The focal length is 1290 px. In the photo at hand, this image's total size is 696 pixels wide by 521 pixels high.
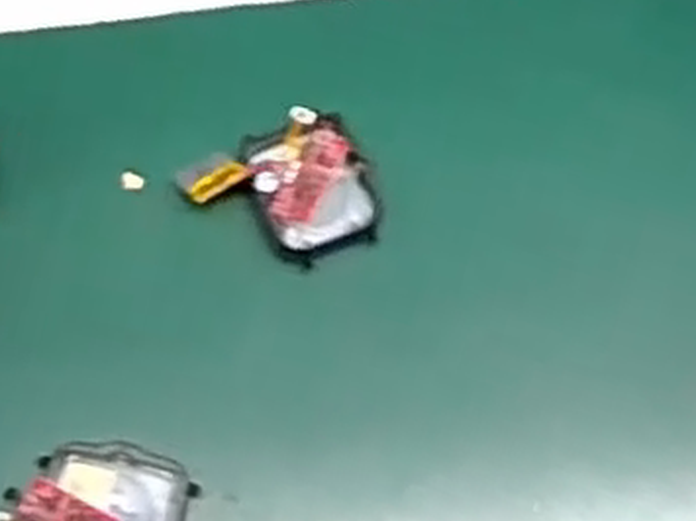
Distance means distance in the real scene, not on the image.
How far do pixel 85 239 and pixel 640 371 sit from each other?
0.601ft

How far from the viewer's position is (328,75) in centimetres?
44.2

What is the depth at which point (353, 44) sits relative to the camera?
1.464 feet

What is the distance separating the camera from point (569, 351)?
433 mm

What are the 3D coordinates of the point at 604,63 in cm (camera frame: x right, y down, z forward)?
(8.5, -6.7, 46.1)

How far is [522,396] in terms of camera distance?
1.399 feet

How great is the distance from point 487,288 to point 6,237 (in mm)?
158

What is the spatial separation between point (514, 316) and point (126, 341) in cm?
12.7

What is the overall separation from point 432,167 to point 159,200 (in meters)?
0.092

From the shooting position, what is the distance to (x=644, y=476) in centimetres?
41.9

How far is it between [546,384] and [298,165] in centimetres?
10.7

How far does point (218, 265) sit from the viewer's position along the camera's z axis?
414 mm

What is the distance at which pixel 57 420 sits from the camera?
40.1cm

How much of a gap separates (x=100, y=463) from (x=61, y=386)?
0.108ft

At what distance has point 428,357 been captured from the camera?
16.79 inches

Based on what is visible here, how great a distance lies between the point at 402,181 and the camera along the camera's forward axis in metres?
0.436

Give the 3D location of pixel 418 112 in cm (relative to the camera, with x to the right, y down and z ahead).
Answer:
(2.2, -5.0, 44.4)

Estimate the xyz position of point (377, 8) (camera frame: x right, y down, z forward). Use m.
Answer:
(0.009, -0.086, 0.450)
